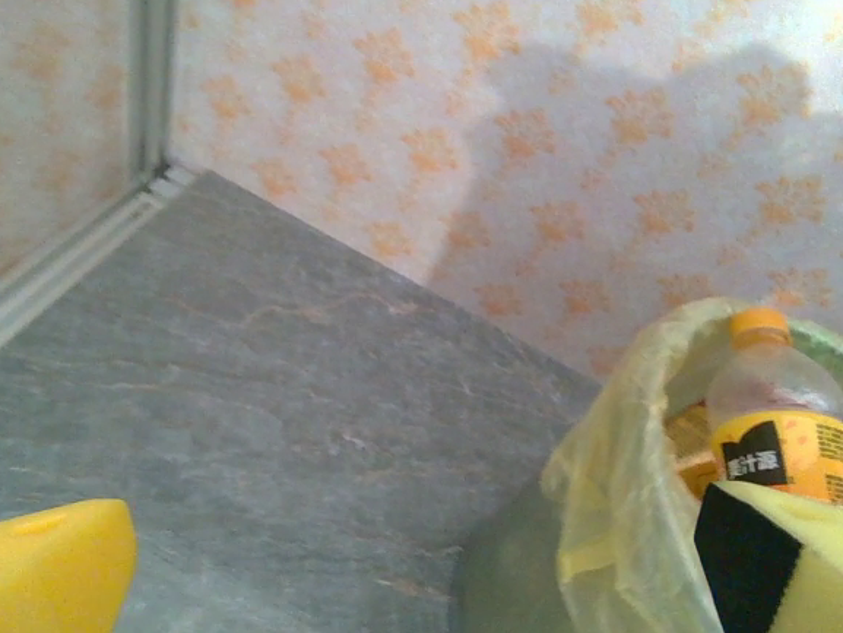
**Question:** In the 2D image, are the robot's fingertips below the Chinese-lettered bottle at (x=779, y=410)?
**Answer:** yes

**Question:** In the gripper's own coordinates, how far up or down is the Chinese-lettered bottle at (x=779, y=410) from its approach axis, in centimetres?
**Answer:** down: 9.5 cm

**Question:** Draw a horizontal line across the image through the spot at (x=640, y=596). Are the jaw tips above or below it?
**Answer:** above

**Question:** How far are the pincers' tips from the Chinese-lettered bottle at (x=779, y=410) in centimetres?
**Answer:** 25.5 cm

